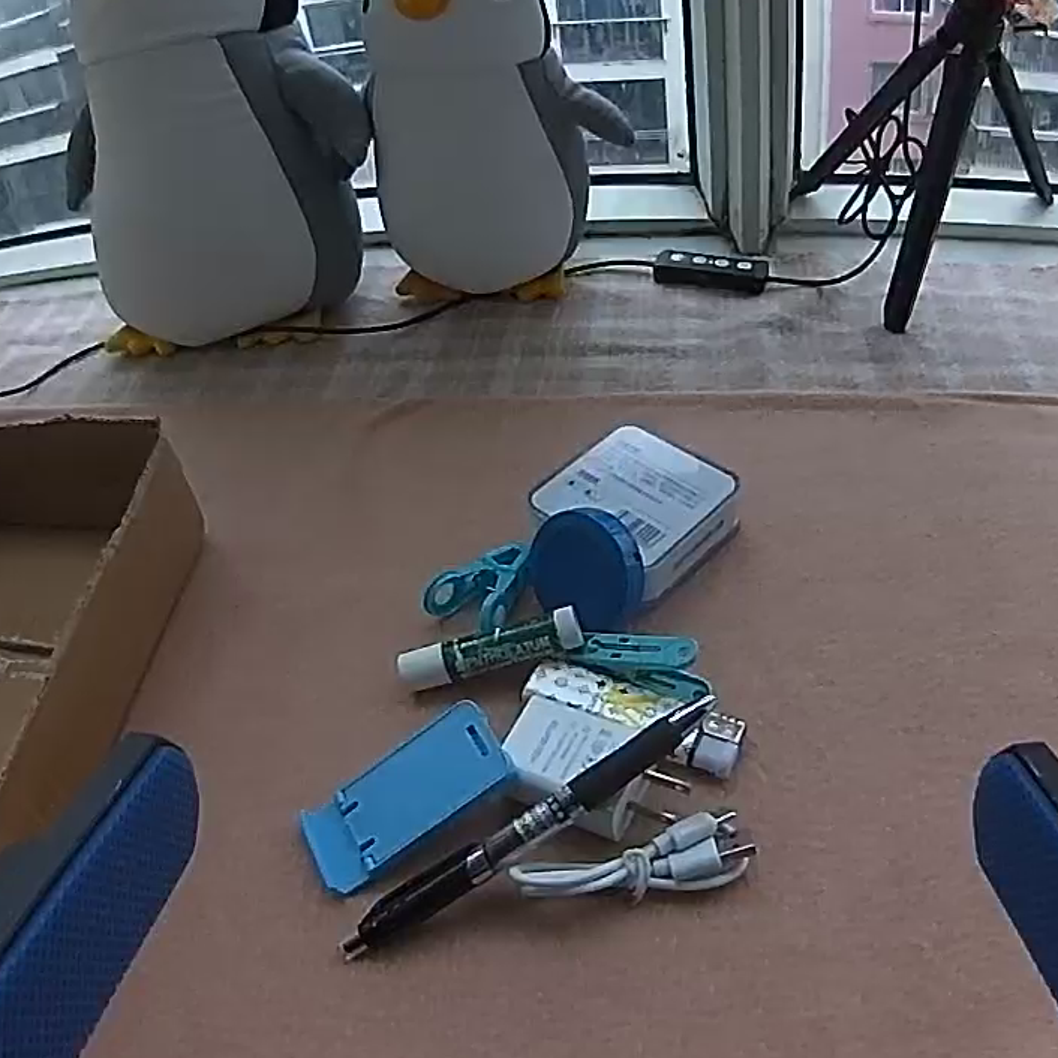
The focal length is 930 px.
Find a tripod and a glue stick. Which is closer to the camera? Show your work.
Tripod: pixel (971, 56), depth ≈ 43.8 cm
Glue stick: pixel (465, 657), depth ≈ 33.9 cm
Compare the depths: 33.9 < 43.8
Closer: glue stick
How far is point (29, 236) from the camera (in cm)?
68.3
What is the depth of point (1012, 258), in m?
0.561
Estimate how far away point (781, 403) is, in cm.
45.9
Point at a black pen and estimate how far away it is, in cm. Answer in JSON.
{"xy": [414, 901], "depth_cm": 26.8}
